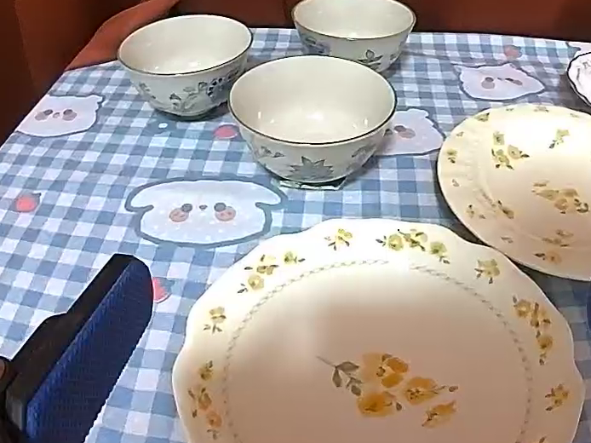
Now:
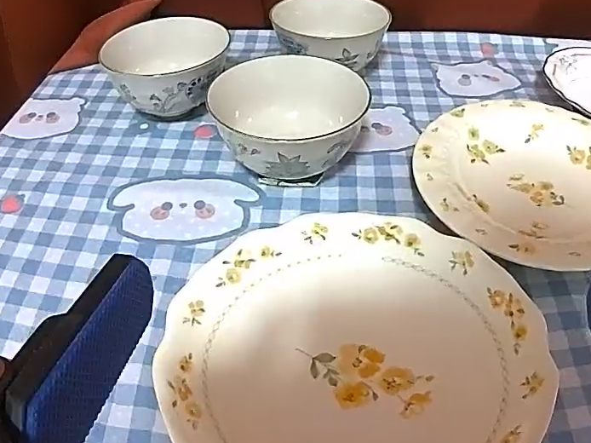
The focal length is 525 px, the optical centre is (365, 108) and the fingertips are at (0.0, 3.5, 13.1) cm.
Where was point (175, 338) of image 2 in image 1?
[196, 345]
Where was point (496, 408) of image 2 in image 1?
[520, 419]
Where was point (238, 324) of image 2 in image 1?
[260, 331]
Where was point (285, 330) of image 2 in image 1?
[307, 337]
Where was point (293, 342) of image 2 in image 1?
[315, 350]
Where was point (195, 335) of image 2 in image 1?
[215, 342]
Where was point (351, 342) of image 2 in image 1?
[374, 350]
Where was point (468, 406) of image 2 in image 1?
[493, 417]
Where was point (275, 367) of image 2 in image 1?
[297, 376]
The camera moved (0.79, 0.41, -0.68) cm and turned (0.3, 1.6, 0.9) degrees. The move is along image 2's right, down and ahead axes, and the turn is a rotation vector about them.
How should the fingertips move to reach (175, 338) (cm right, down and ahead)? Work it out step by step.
Same point in image 1: (196, 345)
Lens distortion: large, but it has little effect on this depth
With the camera's turn undone = (196, 345) rotated by (-0.3, -1.6, -0.9) degrees = (183, 353)
Shift in y = 353 − 338 = 15 px
Pixels from centre = 353 − 108 = 245 px
Depth = (focal length × move down − pixels from centre × move ahead) ÷ shift = (525 × 0.41 − 245 × (-0.68)) ÷ 15 = (215.25 − (-166.6)) ÷ 15 = 381.85 ÷ 15 = 25.5 cm
Right of the camera ≈ -10.4 cm
Down from the camera ≈ 12.6 cm
From the fingertips = (right, down, depth) − fingertips = (-10.4, 12.6, 25.5) − (0.0, 3.5, 13.1) = (-10.4, 9.1, 12.4) cm
Between the fingers? no
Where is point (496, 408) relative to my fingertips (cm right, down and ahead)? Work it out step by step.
Same point in image 1: (520, 419)
Lens distortion: too large to triangulate
Depth by eye ≈ 24.6 cm
Right of the camera ≈ 7.1 cm
Down from the camera ≈ 16.3 cm
From the fingertips = (right, down, depth) − fingertips = (7.1, 16.3, 24.6) − (0.0, 3.5, 13.1) = (7.1, 12.8, 11.5) cm
Between the fingers? no
